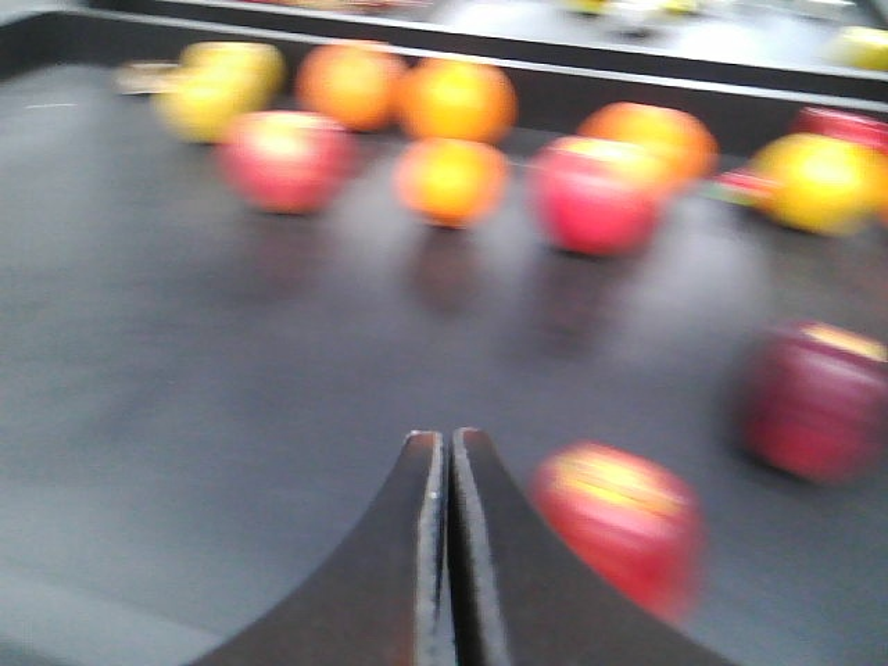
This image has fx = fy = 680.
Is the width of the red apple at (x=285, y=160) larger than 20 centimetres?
no
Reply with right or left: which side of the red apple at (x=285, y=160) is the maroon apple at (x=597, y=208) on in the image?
right
